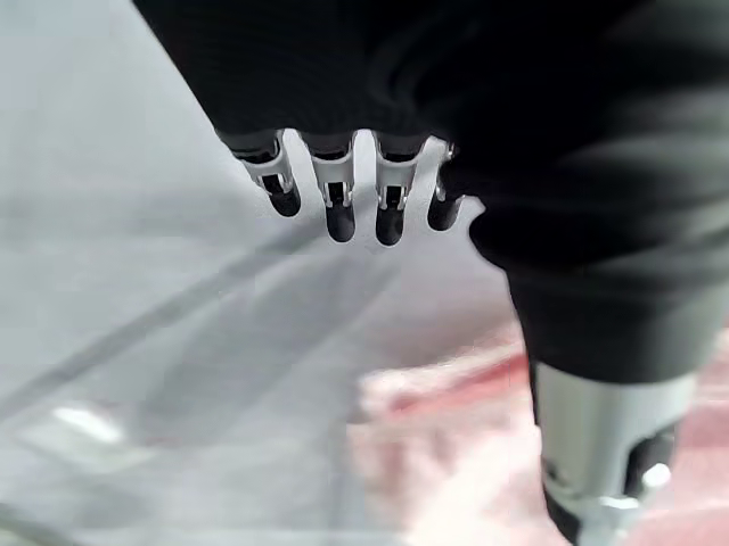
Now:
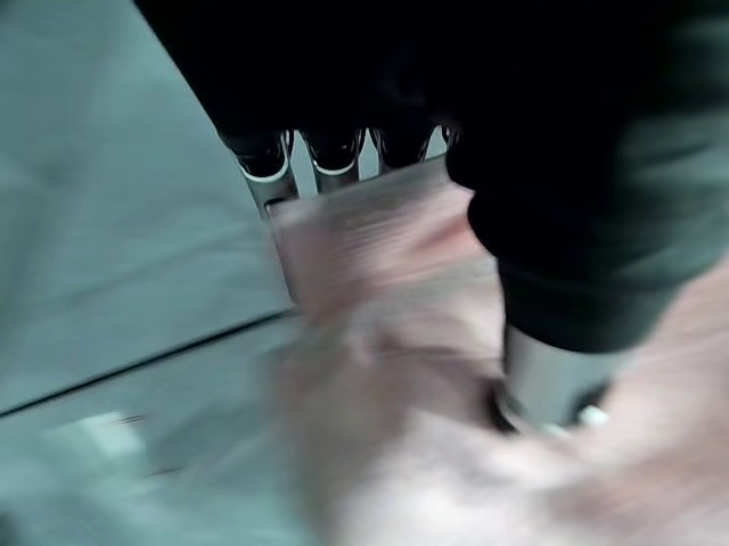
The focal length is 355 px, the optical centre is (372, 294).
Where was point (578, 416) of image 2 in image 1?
on the gripper
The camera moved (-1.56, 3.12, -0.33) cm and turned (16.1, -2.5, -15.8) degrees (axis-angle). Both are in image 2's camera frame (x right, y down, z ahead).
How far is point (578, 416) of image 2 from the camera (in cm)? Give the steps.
In image 1: it moves with the camera, so can't triangulate
Depth by eye ≈ 9.7 cm
